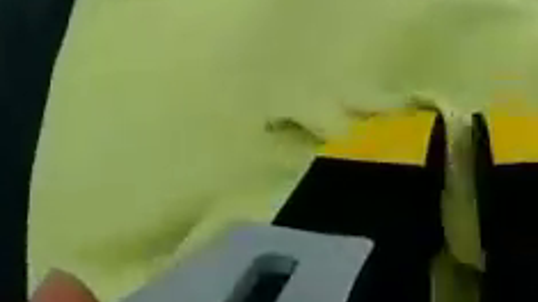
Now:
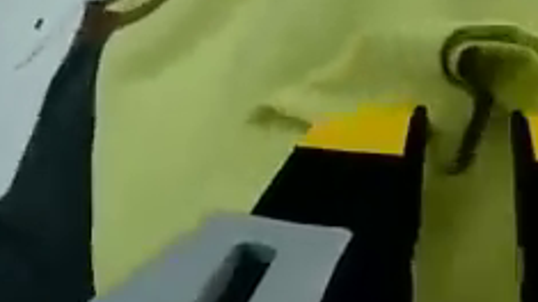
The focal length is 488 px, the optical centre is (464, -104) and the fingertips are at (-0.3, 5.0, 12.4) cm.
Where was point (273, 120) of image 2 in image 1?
[289, 129]
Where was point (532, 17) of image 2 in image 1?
out of view
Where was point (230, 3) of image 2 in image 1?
out of view
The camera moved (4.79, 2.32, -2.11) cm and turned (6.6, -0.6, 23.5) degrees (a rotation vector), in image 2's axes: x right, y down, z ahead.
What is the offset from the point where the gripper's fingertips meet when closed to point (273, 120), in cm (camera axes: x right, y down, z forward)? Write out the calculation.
Same point in image 1: (289, 129)
Lens distortion: too large to triangulate
Depth ≈ 14.2 cm
Right of the camera ≈ -6.4 cm
Down from the camera ≈ 7.5 cm
From the fingertips = (right, down, depth) − fingertips = (-6.4, 7.5, 14.2) − (-0.3, 5.0, 12.4) = (-6.1, 2.5, 1.8) cm
Is that point where the fingertips would close? no
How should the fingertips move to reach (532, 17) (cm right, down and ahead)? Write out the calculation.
Same point in image 1: out of view, so can't triangulate
Depth ≈ 14.3 cm
Right of the camera = (x − centre x) × depth ÷ focal length = (532 − 464) × 14.3 ÷ 488 = 2.0 cm
Down from the camera = (y − centre y) × depth ÷ focal length = (17 − (-104)) × 14.3 ÷ 488 = 3.5 cm
From the fingertips = (right, down, depth) − fingertips = (2.0, 3.5, 14.3) − (-0.3, 5.0, 12.4) = (2.3, -1.5, 1.9) cm
Is that point where the fingertips would close? no
